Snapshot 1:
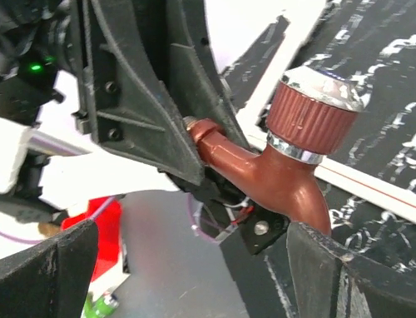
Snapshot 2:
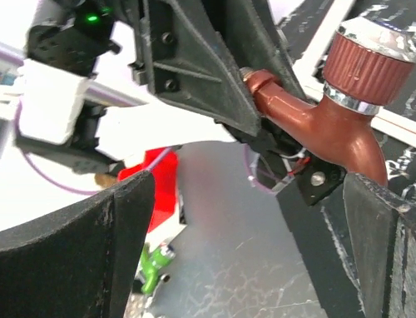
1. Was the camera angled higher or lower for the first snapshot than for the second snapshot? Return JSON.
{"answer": "higher"}
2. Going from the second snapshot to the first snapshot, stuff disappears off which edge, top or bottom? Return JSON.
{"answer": "bottom"}
